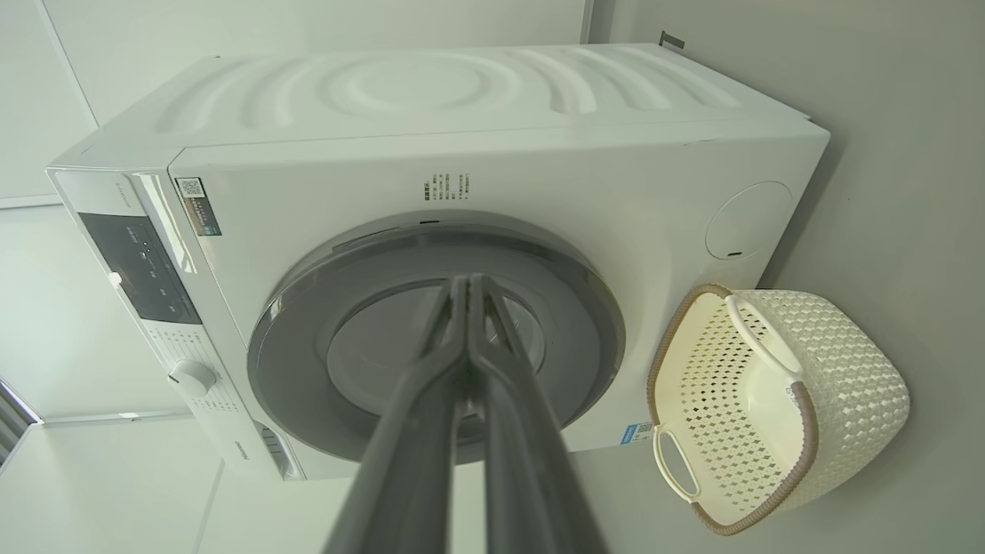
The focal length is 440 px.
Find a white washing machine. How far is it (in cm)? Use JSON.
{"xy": [302, 183], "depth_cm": 41.2}
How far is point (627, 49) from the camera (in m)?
0.724
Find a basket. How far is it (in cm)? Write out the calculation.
Pixel: (777, 414)
Edge pixels: (666, 480), (846, 316)
Apparent size = √((846 − 666)² + (480 − 316)²) = 244 px
Actual size ≈ 30.8 cm
Depth = focal length × actual size / apparent size = 440 × 30.8 / 244 = 55.5 cm
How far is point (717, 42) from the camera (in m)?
0.690
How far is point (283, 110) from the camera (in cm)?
48.1
